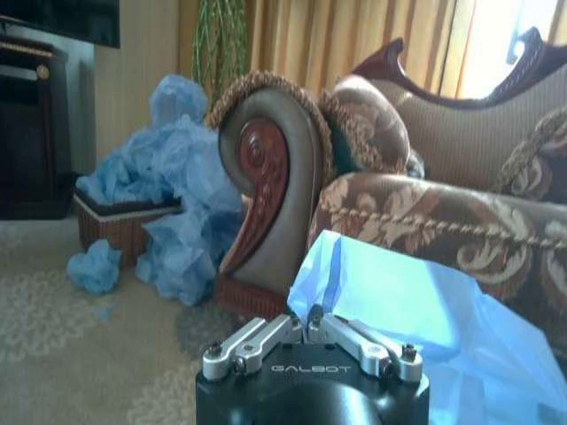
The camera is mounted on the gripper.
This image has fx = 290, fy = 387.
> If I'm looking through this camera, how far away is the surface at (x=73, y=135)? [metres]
1.83
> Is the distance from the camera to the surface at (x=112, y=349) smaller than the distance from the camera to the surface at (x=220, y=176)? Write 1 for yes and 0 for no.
1
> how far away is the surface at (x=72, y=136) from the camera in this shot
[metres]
1.84
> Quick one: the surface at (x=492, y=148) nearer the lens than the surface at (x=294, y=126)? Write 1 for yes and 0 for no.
0
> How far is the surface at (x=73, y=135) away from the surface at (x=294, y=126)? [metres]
1.76
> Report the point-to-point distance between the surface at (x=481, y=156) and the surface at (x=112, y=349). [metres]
1.55
